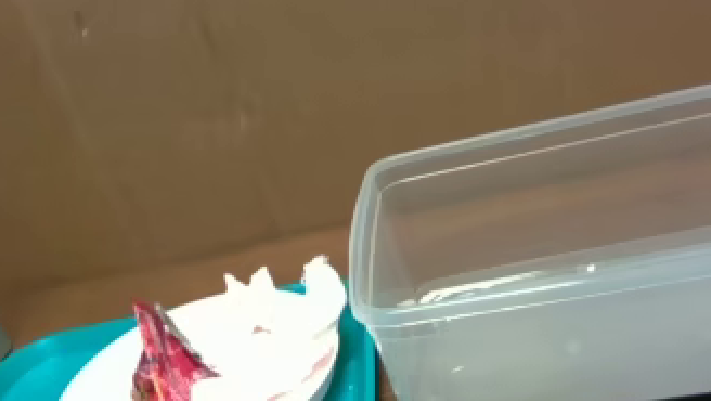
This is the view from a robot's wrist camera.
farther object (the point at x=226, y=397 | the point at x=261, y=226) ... the point at x=261, y=226
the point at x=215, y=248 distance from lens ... 66.0 centimeters
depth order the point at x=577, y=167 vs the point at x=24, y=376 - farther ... the point at x=24, y=376
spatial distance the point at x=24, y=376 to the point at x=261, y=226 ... 23.9 centimeters
